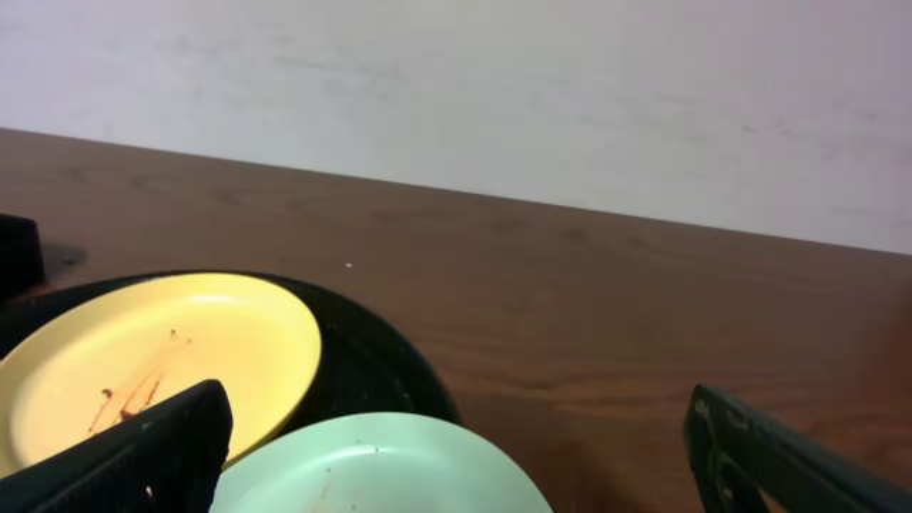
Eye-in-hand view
the mint plate located at <386, 470> lateral offset from jaws (millimeters) = left 36
Cam-frame fingertip up/down to face the mint plate located at <386, 470> = down
distance from fingertips to the yellow plate located at <157, 355> (millimeters) = 296
fingertips to the mint plate located at <386, 470> along approach axis (millimeters) = 106
